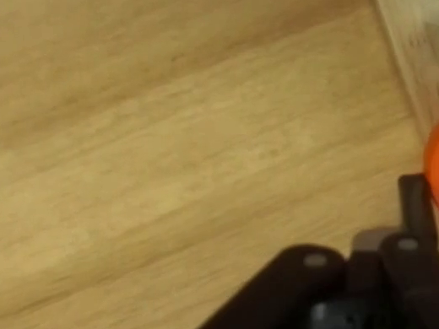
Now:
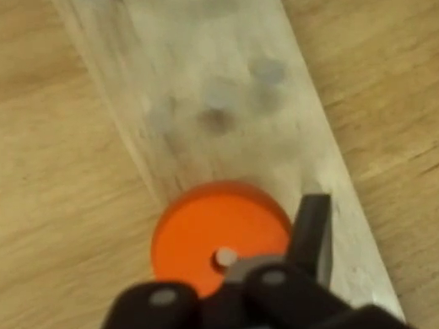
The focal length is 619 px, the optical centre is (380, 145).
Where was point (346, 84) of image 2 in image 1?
out of view
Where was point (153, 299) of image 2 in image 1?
on the gripper
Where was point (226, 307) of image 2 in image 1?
on the gripper
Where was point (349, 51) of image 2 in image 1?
out of view
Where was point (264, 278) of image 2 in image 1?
on the gripper
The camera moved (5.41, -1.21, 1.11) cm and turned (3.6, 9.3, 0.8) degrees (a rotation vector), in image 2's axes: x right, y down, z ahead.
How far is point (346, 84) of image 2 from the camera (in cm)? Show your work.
Same point in image 1: out of view, so can't triangulate
Depth by eye ≈ 19.3 cm
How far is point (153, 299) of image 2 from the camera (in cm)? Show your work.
Same point in image 1: it moves with the camera, so can't triangulate
Depth by eye ≈ 10.6 cm
